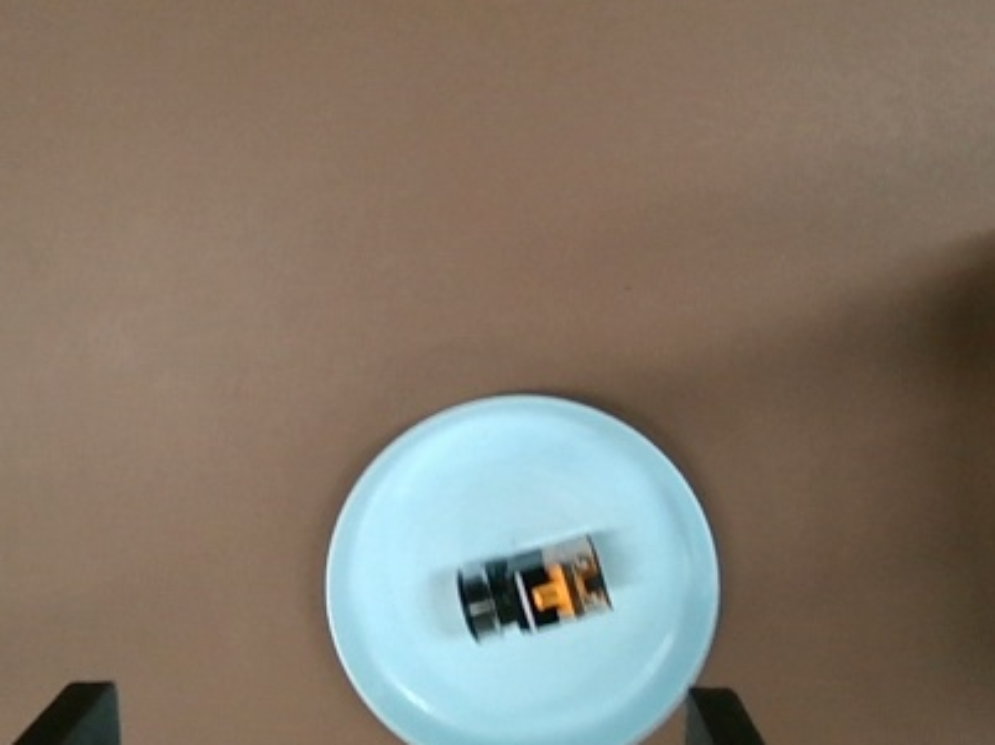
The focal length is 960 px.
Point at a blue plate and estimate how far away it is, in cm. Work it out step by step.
Pixel: (501, 476)
Edges: (327, 587), (719, 587)
Span in the image = 719 − 327 = 392 px
Physical span ≈ 18.6 cm
Distance from the camera = focal length × physical span ÷ span in the image = 960 × 18.6 ÷ 392 = 45.6 cm
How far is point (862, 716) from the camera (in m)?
0.48
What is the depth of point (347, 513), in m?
0.45
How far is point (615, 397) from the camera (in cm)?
46.3
